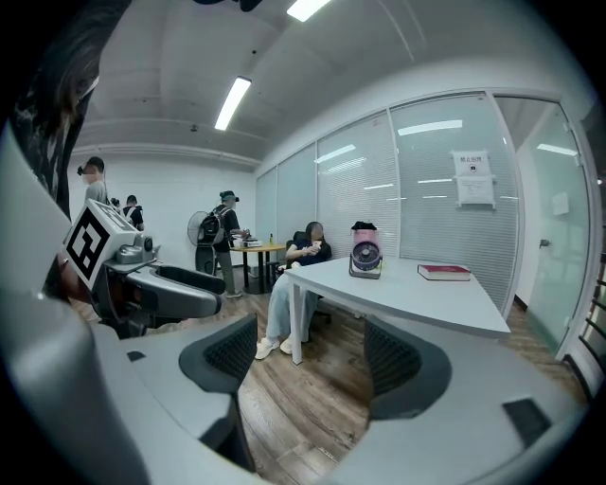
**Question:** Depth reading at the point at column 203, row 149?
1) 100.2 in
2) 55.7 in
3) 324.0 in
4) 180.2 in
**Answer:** 1)

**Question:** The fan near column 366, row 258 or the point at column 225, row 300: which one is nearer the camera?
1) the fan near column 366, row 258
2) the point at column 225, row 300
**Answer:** 1)

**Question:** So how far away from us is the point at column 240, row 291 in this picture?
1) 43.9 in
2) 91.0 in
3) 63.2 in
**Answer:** 2)

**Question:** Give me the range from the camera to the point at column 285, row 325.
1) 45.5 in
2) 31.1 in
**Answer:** 1)

